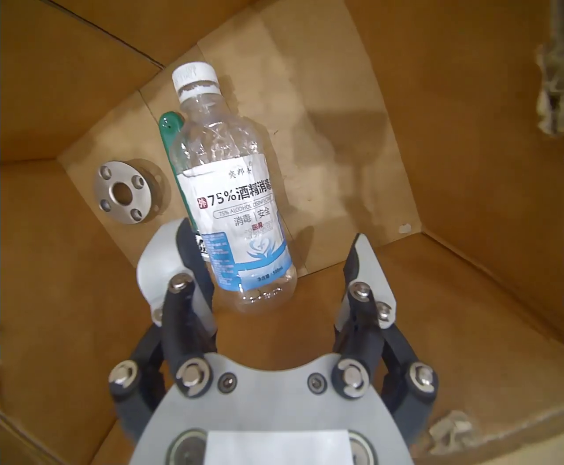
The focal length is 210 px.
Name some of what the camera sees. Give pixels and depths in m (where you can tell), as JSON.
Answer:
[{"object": "round silver metal flange", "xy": [121, 192], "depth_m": 0.194}, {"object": "clear plastic bottle", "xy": [229, 197]}]

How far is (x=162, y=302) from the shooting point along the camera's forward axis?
0.08 m

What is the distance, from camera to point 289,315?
0.581 feet

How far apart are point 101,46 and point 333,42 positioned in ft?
0.53

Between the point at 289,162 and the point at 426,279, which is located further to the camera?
the point at 289,162

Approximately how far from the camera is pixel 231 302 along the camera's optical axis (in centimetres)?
16.9

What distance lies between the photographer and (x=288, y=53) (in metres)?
0.16

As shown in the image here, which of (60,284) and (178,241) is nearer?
(178,241)

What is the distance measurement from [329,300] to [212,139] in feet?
0.50

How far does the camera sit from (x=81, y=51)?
0.11 metres

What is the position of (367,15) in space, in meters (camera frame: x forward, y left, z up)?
(0.128, -0.061, 0.146)

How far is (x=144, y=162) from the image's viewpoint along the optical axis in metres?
0.20

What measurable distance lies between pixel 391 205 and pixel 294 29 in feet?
0.54

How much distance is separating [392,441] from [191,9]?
0.772ft

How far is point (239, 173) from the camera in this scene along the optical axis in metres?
0.14

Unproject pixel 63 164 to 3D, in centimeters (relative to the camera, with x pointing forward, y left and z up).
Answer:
(20.5, 22.0, 7.3)

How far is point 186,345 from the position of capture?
0.07 metres

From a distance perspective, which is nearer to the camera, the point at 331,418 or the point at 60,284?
the point at 331,418
